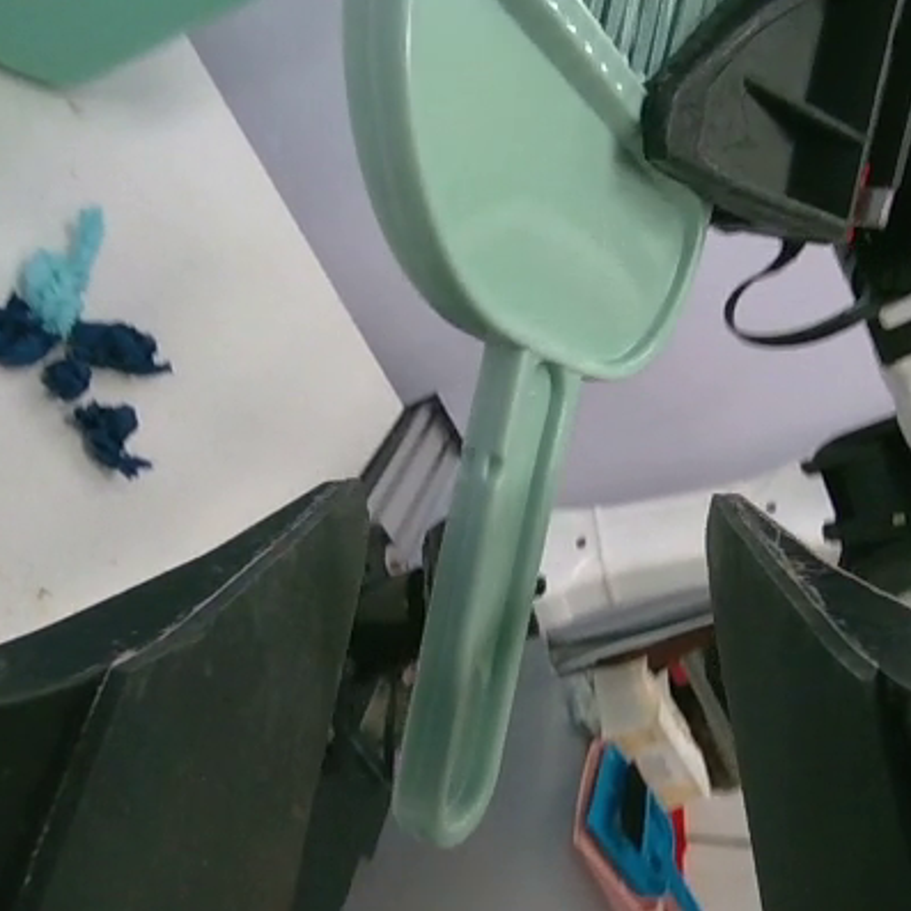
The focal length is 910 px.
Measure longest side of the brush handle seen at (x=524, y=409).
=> I'd guess 7.6 cm.
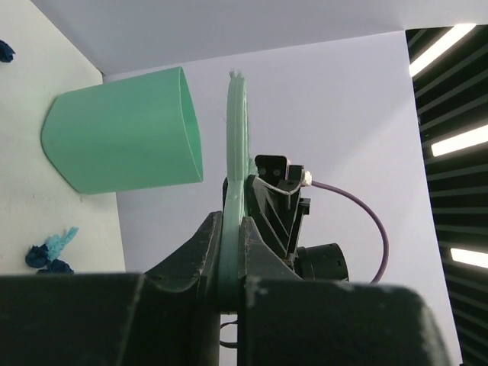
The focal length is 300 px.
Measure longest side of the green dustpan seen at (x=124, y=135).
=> I'd guess 32.9 cm.
